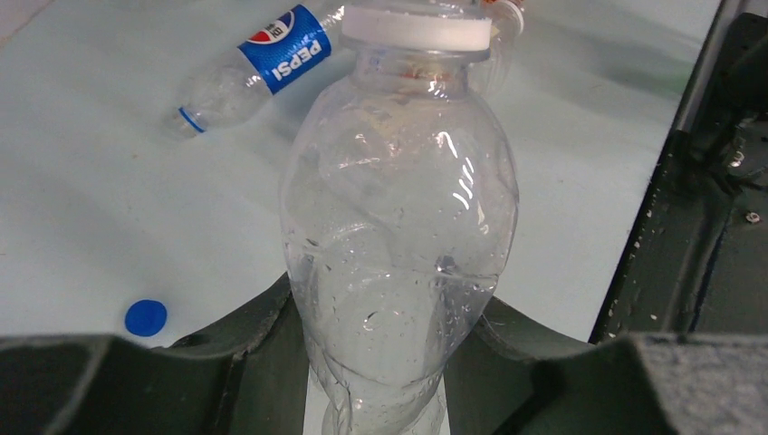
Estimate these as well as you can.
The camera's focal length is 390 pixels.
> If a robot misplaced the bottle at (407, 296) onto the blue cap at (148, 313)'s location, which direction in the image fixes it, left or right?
right
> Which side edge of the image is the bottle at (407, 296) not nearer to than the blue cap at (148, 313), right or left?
left
